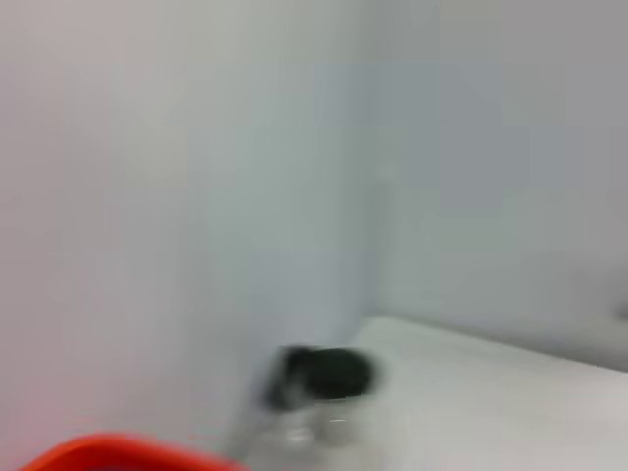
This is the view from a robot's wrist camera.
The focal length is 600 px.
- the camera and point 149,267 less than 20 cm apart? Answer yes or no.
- No.
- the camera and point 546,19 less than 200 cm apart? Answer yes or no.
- Yes.
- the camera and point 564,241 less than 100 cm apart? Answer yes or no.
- Yes.
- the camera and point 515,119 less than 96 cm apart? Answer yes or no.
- Yes.
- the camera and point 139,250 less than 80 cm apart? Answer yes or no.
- Yes.
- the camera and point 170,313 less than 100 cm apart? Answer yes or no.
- Yes.
